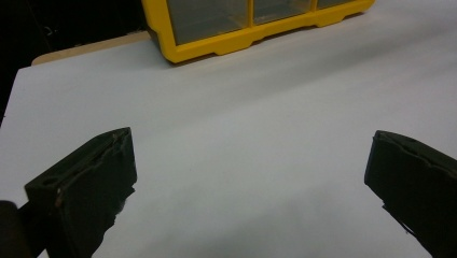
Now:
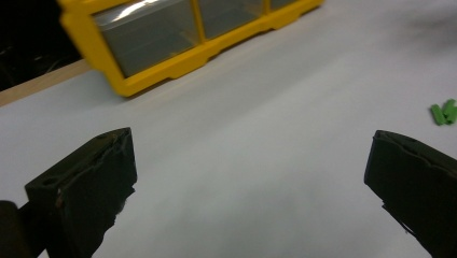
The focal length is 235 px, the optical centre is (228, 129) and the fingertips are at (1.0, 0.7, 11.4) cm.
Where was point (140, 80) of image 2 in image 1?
[190, 48]
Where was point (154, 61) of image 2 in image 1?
[204, 35]
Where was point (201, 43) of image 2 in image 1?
[248, 26]
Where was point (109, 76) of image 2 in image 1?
[163, 40]
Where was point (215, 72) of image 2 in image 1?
[256, 56]
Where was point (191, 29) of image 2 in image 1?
[241, 13]
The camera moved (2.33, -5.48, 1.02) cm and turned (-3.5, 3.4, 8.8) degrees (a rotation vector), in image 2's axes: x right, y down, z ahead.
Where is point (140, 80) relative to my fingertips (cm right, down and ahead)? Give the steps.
Match in image 1: (190, 48)
Lens distortion: small
With the camera's turn undone = (190, 48) rotated by (3.5, -3.4, -8.8) degrees = (161, 39)
Disparity in y = 39 - 80 = -41 px
Pixels from centre = 39 - 129 = -90 px
Depth = (focal length · move down - pixels from centre · move ahead) / disparity = (235 · (-5.48) - (-90) · 1.02) / (-41) = (-1287.8 - (-91.8)) / (-41) = -1196 / (-41) = 29.2 cm
Right of the camera = (x - centre x) · depth / focal length = (140 - 228) · 29.2 / 235 = -10.9 cm
Down from the camera = (y - centre y) · depth / focal length = (80 - 129) · 29.2 / 235 = -6.1 cm
From the fingertips = (right, down, depth) - fingertips = (-10.9, -6.1, 29.2) - (1.0, 0.7, 11.4) = (-11.9, -6.8, 17.8) cm
Between the fingers? no
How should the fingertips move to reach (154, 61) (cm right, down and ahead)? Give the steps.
Match in image 1: (204, 35)
Lens distortion: small
With the camera's turn undone = (204, 35) rotated by (3.5, -3.4, -8.8) degrees = (173, 23)
Disparity in y = 23 - 61 = -38 px
Pixels from centre = 23 - 129 = -106 px
Depth = (focal length · move down - pixels from centre · move ahead) / disparity = (235 · (-5.48) - (-106) · 1.02) / (-38) = (-1287.8 - (-108.12)) / (-38) = -1179.68 / (-38) = 31.0 cm
Right of the camera = (x - centre x) · depth / focal length = (154 - 228) · 31.0 / 235 = -9.8 cm
Down from the camera = (y - centre y) · depth / focal length = (61 - 129) · 31.0 / 235 = -9.0 cm
From the fingertips = (right, down, depth) - fingertips = (-9.8, -9.0, 31.0) - (1.0, 0.7, 11.4) = (-10.8, -9.7, 19.6) cm
Between the fingers? no
